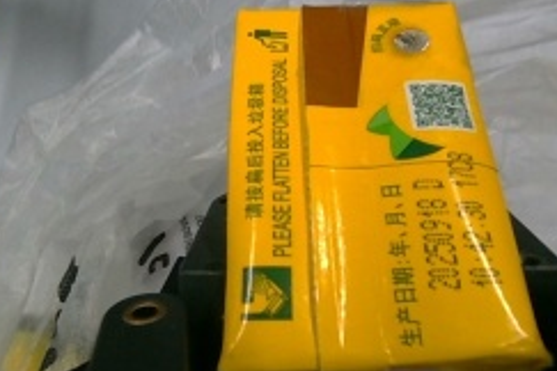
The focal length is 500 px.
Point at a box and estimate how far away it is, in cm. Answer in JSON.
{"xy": [381, 333], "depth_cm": 6.5}
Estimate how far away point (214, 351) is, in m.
0.076
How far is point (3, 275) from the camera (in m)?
0.155
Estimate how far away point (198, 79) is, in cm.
16.2
